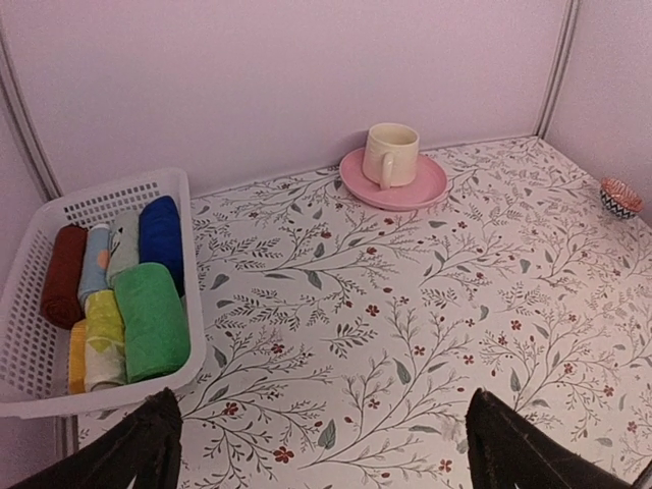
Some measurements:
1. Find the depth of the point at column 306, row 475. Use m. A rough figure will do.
0.28 m.
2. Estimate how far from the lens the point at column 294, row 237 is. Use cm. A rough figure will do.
53 cm.
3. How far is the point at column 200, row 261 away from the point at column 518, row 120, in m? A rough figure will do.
0.85 m.
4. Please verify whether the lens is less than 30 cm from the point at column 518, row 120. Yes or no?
No.
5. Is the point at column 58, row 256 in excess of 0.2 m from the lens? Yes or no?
Yes.
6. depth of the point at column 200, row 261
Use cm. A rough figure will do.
49 cm.
